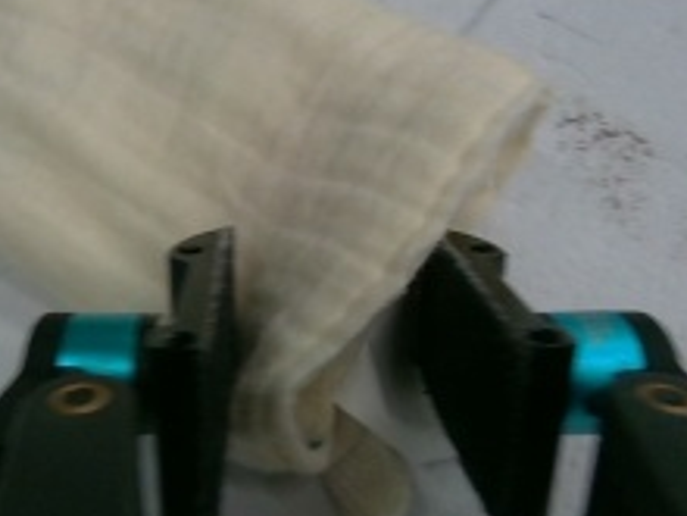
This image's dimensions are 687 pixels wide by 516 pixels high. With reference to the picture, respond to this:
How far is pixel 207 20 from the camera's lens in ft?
0.37

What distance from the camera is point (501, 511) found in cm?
7.6

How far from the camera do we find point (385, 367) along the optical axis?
0.312ft

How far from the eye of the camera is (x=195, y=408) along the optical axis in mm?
67

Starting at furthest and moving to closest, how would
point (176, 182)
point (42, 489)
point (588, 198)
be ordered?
point (588, 198) > point (176, 182) > point (42, 489)

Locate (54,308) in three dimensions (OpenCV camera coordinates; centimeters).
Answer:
(-4.4, 0.8, 9.9)

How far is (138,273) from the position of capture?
9.8 cm

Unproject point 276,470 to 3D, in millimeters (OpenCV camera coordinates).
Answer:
(-10, 30, 94)

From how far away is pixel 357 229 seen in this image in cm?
8.8

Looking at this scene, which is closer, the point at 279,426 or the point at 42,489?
the point at 42,489

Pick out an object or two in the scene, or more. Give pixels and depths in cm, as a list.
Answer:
- woven tag (373, 492): 10.2 cm

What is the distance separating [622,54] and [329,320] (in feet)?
0.33

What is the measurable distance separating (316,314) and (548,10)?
0.10 meters

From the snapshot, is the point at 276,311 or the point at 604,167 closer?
the point at 276,311

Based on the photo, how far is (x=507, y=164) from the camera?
12.9 cm

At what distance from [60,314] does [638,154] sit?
0.11 m

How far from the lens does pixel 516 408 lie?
72 mm
